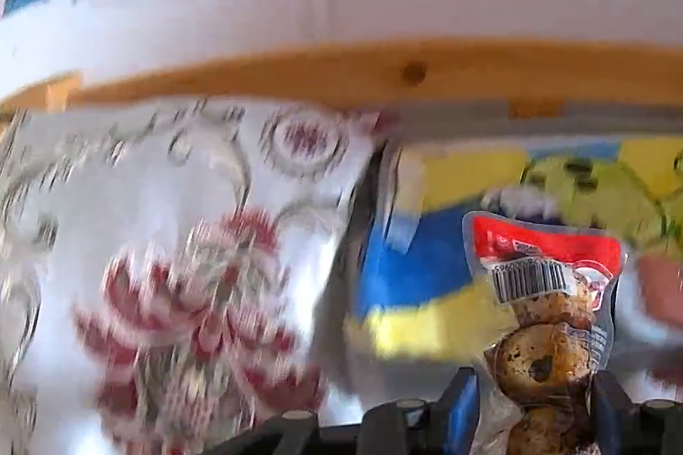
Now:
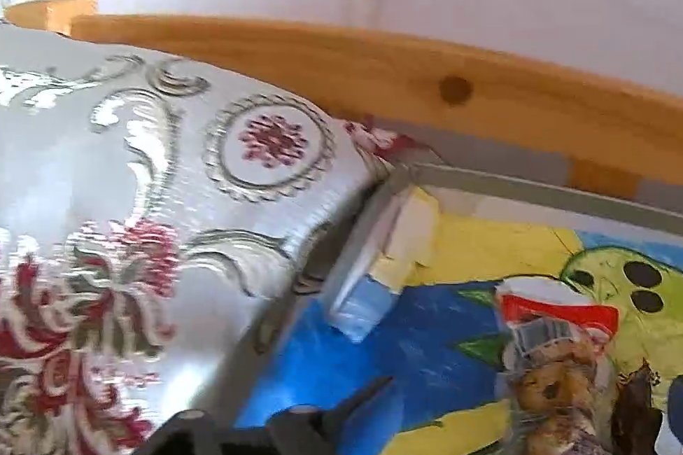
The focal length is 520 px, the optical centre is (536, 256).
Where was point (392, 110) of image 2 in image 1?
[371, 98]
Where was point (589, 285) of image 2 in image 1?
[543, 183]
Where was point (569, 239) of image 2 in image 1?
[521, 156]
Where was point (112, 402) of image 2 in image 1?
[260, 334]
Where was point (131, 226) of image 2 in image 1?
[234, 215]
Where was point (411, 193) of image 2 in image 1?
[401, 154]
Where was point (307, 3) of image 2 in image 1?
[274, 34]
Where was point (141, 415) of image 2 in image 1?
[284, 335]
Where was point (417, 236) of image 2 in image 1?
[415, 181]
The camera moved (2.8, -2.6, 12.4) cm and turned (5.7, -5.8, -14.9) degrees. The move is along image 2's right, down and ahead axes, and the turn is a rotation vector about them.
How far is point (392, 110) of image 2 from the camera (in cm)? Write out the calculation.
Same point in image 1: (371, 98)
Lens distortion: too large to triangulate
Depth ≈ 31.4 cm
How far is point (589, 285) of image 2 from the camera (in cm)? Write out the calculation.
Same point in image 1: (543, 183)
Lens distortion: small
Without the rotation = (543, 183) rotated by (-5.7, 5.8, 14.9) degrees = (607, 245)
Disparity in y = 245 - 285 = -40 px
Pixels from centre = 245 - 256 = -11 px
Depth = (focal length × move down - pixels from centre × move ahead) / disparity = (520 × (-2.6) - (-11) × 12.4) / (-40) = (-1352 - (-136.4)) / (-40) = -1215.6 / (-40) = 30.4 cm
